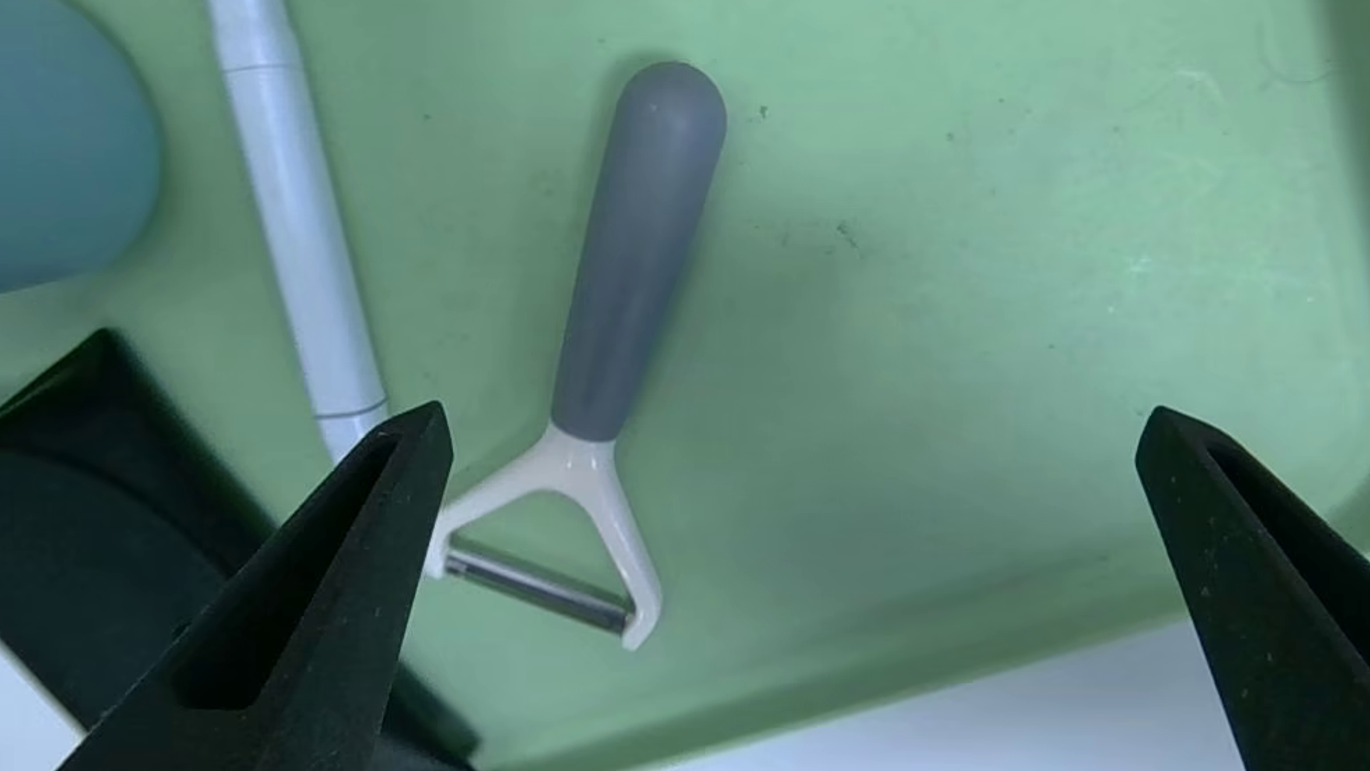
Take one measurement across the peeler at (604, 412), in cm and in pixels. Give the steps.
True size ≈ 13.9 cm
Edge pixels: (534, 603), (721, 98)
Size in pixels = √((721 - 534)² + (603 - 98)²) = 539 px
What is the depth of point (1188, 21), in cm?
18.5
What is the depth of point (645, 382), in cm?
23.0
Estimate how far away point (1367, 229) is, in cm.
19.1
